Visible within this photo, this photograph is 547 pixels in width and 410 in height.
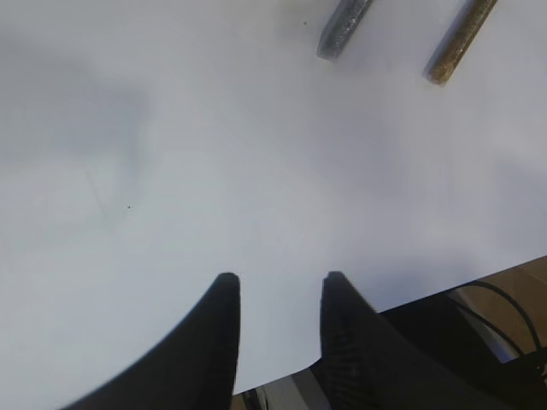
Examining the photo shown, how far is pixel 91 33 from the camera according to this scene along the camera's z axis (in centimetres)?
26.4

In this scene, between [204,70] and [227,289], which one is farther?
[204,70]

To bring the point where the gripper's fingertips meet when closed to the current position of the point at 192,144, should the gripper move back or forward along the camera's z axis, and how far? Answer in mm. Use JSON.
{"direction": "forward", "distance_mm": 166}

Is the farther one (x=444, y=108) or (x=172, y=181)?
(x=444, y=108)

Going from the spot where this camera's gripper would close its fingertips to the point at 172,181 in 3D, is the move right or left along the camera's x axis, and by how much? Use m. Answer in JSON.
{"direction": "left", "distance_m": 0.072}

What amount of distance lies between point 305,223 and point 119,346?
0.516 feet

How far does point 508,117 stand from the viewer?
0.340 meters

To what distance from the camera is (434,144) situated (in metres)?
0.329

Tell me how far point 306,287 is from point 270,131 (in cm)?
12.2

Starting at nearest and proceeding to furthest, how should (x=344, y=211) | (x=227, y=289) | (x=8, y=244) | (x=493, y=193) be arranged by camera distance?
(x=227, y=289)
(x=8, y=244)
(x=344, y=211)
(x=493, y=193)

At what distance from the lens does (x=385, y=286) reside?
338mm

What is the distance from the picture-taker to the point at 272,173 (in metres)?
0.302

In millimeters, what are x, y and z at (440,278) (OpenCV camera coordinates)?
(137, 73, 349)

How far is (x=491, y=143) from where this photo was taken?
34.0cm

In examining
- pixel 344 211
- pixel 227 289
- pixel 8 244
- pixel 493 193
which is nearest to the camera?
pixel 227 289

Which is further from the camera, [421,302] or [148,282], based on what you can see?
[421,302]

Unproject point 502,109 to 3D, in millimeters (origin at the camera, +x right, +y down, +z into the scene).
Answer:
(182, -65, 338)

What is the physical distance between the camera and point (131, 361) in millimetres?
300

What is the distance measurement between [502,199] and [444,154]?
68mm

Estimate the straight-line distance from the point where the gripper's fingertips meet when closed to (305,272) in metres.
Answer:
0.203

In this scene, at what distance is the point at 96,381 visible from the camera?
0.971 ft

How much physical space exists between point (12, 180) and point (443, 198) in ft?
1.009

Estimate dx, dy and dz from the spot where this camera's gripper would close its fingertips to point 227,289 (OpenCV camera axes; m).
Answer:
(-0.014, -0.007, -0.016)

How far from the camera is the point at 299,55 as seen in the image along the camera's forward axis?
294mm

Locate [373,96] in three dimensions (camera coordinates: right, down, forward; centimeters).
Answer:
(7.4, -7.0, 31.1)

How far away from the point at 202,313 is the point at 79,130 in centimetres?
21.8

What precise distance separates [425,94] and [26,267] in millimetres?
304
